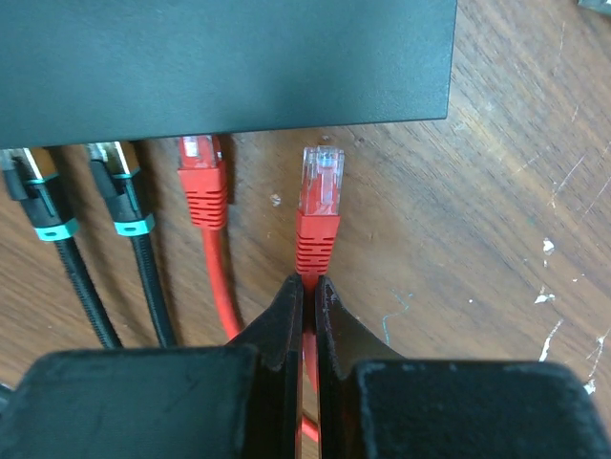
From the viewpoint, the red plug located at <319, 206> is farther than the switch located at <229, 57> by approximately 2.7 cm.
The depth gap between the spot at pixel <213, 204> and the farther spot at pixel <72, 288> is 3.5 cm.
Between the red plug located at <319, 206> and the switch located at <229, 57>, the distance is 4.9 cm.
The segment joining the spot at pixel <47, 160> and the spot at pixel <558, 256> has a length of 18.8 cm.
